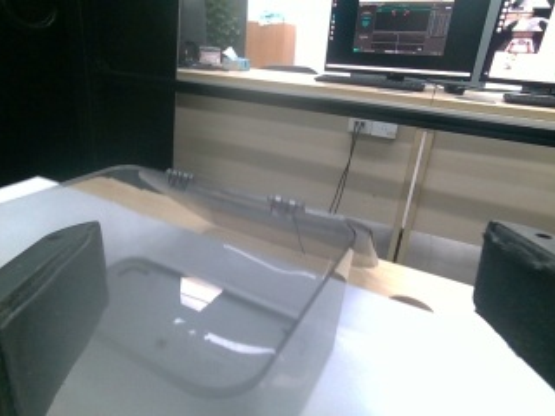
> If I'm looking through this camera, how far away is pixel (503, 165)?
128.3 cm
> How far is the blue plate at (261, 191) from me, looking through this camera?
not in frame
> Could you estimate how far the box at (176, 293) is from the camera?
33.3 cm
